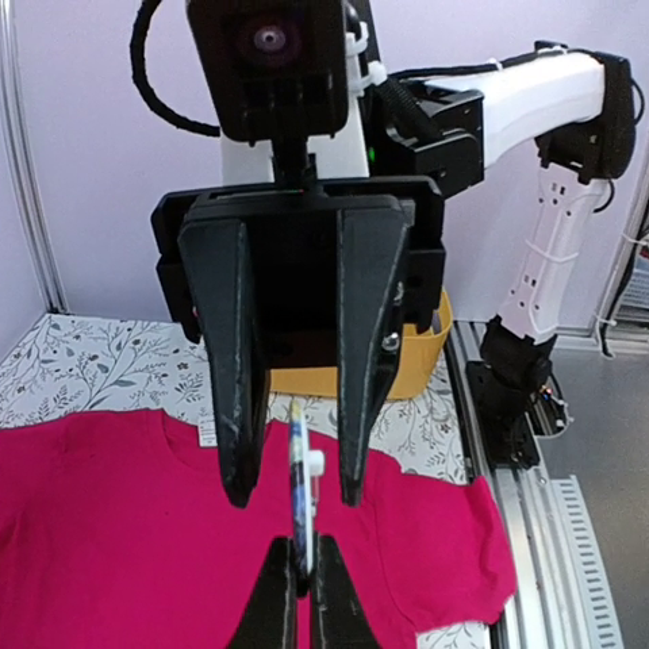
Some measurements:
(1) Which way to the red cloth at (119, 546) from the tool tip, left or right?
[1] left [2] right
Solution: [1] left
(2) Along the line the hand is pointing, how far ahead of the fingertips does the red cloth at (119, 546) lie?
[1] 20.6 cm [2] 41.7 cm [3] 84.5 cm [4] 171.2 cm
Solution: [1] 20.6 cm
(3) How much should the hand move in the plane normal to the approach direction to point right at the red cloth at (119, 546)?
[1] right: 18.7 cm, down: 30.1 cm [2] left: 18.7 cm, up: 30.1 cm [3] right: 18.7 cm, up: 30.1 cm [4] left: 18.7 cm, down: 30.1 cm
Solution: [4] left: 18.7 cm, down: 30.1 cm
